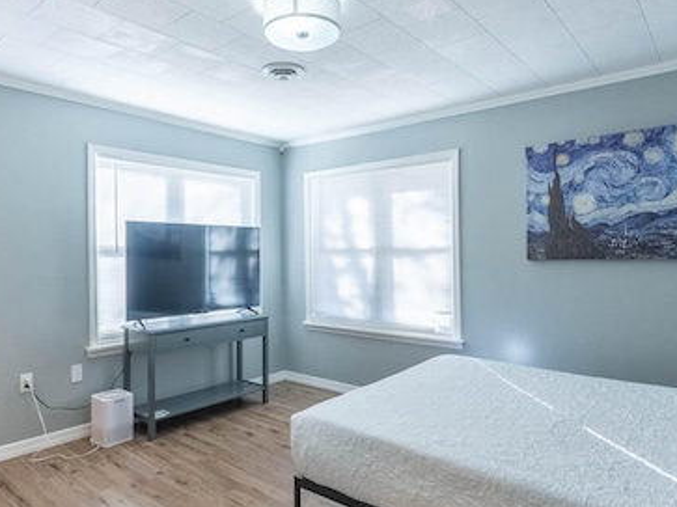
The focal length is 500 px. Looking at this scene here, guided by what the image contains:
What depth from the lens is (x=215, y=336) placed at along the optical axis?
13.0 feet

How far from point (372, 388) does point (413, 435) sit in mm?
632

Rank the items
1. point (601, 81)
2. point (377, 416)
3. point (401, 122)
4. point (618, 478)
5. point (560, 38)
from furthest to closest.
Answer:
1. point (401, 122)
2. point (601, 81)
3. point (560, 38)
4. point (377, 416)
5. point (618, 478)

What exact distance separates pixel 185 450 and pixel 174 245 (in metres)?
1.47

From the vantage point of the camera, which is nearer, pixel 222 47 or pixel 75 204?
pixel 222 47

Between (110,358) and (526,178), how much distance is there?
10.8 feet

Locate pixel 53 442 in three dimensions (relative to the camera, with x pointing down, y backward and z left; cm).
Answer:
(128, -336, 192)

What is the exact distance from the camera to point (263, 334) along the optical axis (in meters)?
4.34

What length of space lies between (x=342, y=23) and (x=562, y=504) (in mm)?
2208

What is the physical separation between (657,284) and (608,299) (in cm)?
29

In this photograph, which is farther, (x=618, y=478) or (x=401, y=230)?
(x=401, y=230)

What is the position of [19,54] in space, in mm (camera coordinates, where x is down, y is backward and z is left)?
(-1116, -2810, 1795)

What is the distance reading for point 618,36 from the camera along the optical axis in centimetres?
265

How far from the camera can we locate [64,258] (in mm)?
3455

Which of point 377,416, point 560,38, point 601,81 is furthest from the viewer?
point 601,81

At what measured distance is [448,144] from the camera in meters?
3.96

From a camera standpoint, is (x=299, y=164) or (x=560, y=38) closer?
(x=560, y=38)

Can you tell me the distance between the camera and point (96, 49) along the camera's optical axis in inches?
108

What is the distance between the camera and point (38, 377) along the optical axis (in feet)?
10.9

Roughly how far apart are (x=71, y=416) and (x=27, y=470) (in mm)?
524

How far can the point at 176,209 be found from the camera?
163 inches

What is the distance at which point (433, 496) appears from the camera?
5.75 ft

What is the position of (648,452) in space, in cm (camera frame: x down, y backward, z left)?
(70, -176, -109)
